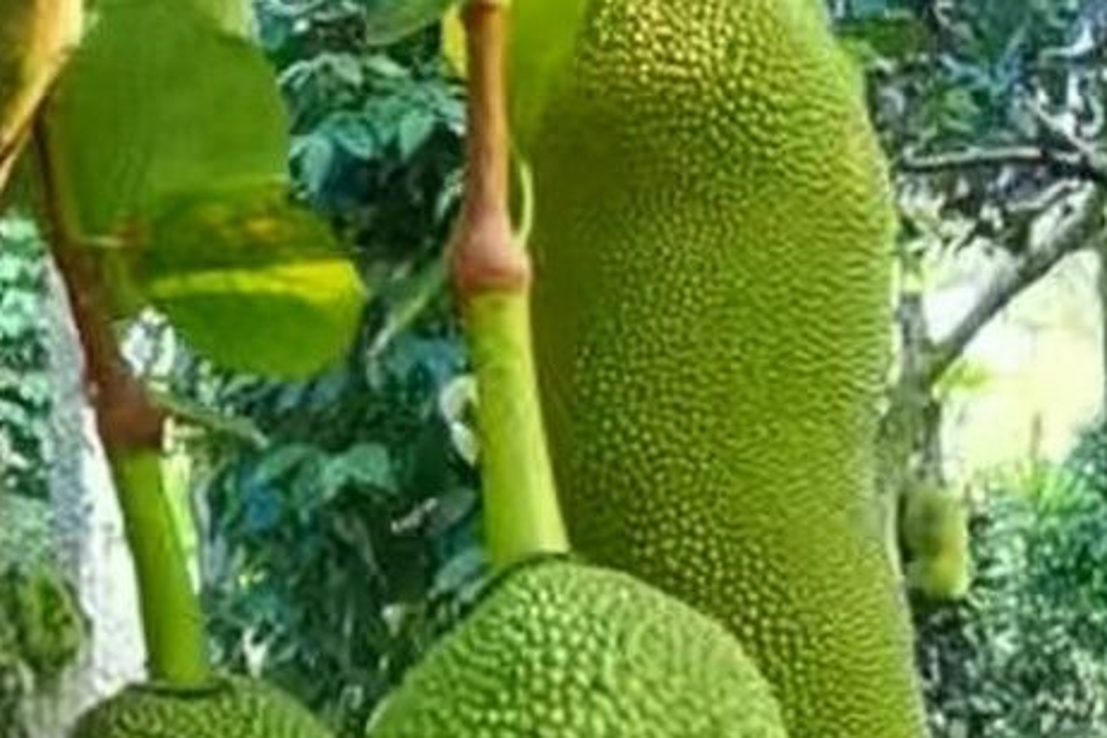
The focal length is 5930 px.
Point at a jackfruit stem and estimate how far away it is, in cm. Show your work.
Position in the image: (161, 566)
Opposite edges: (132, 442), (185, 686)
Apparent span = √((185 − 132)² + (686 − 442)²) = 250 px
True span ≈ 9.6 cm
Distance from the camera = focal length × true span ÷ apparent span = 5930 × 9.6 ÷ 250 = 227.7 cm
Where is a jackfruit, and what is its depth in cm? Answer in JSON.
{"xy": [739, 374], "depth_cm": 252.1}
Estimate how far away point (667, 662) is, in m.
2.157
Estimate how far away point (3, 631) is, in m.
2.199
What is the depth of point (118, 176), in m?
2.304
